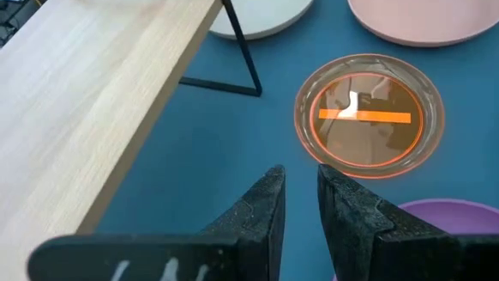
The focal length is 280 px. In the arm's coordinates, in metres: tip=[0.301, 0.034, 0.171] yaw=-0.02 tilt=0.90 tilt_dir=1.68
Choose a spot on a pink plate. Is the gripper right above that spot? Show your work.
Pink plate: pixel (423, 10)
Spot straight below the gripper: (319, 249)
Error right in the image ≈ 0.162 m
Error up in the image ≈ 0.284 m
Image right, in the arm's axes = (cos(yaw), sin(yaw)) = (cos(-0.02), sin(-0.02)) = (1.000, -0.020)
Image up, in the arm's axes = (-sin(yaw), cos(yaw)) = (0.020, 1.000)
Move = error right * image right + error up * image up = 0.162 * (1.000, -0.020) + 0.284 * (0.020, 1.000) = (0.168, 0.281) m
Goal = tip + move = (0.301, 0.034) + (0.168, 0.281) = (0.469, 0.315) m
Distance to move = sqrt(0.168^2 + 0.281^2) = 0.327 m
Lined up (within 0.02 m)? 0.327 >= 0.02, so no
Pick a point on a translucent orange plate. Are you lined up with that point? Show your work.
Translucent orange plate: pixel (369, 117)
Spot straight below the gripper: (319, 249)
Error right in the image ≈ 0.067 m
Error up in the image ≈ 0.135 m
Image right, in the arm's axes = (cos(yaw), sin(yaw)) = (cos(-0.02), sin(-0.02)) = (1.000, -0.020)
Image up, in the arm's axes = (-sin(yaw), cos(yaw)) = (0.020, 1.000)
Move = error right * image right + error up * image up = 0.067 * (1.000, -0.020) + 0.135 * (0.020, 1.000) = (0.070, 0.134) m
Goal = tip + move = (0.301, 0.034) + (0.070, 0.134) = (0.371, 0.168) m
Distance to move = sqrt(0.070^2 + 0.134^2) = 0.151 m
Lined up (within 0.02 m)? 0.151 >= 0.02, so no
